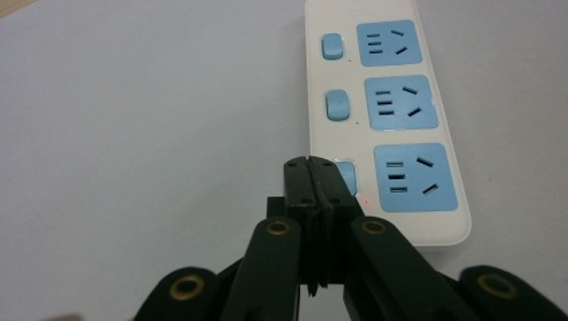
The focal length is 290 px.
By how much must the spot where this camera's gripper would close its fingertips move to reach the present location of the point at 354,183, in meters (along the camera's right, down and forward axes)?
(0.024, 0.004, 0.027)

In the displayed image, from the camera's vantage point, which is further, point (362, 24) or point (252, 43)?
point (252, 43)

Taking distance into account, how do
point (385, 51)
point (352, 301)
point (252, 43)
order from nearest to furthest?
point (352, 301)
point (385, 51)
point (252, 43)

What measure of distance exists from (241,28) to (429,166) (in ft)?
0.58

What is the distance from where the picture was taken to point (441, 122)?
0.15m

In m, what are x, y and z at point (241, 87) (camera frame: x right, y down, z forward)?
(-0.030, -0.052, 0.208)

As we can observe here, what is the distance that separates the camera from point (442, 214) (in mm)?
131

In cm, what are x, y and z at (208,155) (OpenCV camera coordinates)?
(-4.9, -0.3, 18.9)

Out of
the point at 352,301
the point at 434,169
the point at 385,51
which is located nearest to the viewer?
the point at 352,301

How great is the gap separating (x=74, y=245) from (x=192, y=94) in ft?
0.40

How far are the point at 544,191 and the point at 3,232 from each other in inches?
12.66

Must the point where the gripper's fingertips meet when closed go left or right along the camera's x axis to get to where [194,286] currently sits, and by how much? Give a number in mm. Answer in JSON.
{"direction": "left", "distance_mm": 27}

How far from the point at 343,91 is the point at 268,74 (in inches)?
2.81

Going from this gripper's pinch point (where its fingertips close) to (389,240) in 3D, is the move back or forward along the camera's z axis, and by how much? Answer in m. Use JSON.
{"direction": "back", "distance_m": 0.046}

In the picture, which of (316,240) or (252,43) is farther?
(252,43)

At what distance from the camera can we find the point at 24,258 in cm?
17.3

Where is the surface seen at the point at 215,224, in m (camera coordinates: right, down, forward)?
(-0.040, 0.037, 0.170)

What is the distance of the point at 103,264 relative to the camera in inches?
6.58

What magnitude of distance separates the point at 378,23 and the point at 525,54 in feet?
0.35

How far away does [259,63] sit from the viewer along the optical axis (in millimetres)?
215

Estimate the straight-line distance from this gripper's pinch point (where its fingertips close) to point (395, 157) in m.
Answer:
0.06

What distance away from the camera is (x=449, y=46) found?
204 millimetres

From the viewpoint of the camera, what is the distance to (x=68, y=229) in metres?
0.18

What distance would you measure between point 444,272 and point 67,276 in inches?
8.18

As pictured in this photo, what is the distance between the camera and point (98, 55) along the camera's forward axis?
237mm

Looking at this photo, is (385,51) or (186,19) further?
(186,19)

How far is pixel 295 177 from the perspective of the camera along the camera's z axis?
96mm
